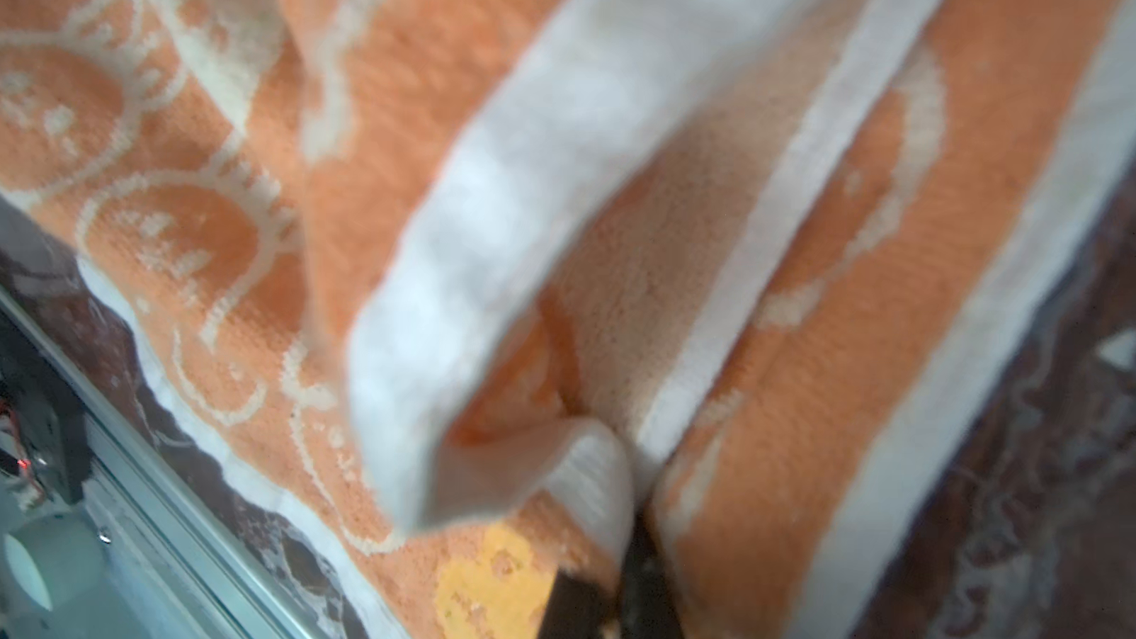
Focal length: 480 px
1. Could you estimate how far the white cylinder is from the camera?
~0.256 m.
